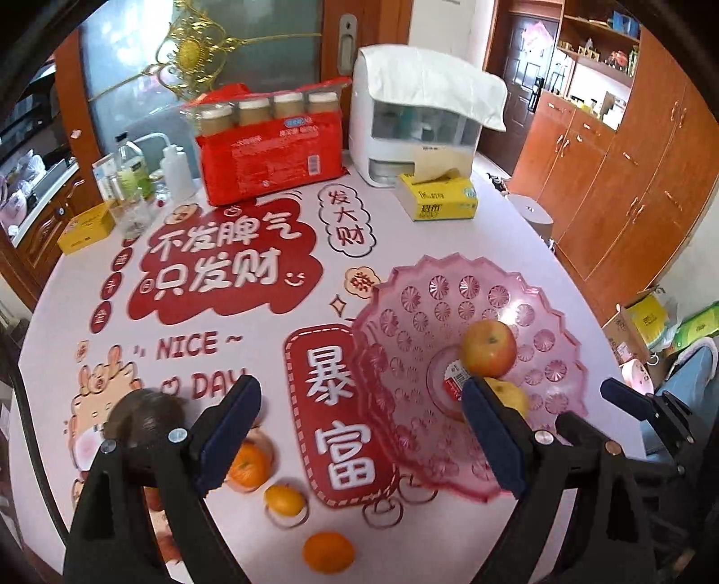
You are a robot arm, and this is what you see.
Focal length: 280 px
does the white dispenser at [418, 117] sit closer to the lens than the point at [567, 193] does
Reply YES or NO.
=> YES.
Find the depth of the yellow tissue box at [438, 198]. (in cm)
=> Around 44.4 cm.
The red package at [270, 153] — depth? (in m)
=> About 0.435 m from the camera.
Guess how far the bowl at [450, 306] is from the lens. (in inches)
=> About 13.1 in from the camera.
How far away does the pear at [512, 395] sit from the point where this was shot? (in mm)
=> Close to 217 mm.
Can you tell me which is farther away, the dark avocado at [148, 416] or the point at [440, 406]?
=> The more distant is the point at [440, 406].
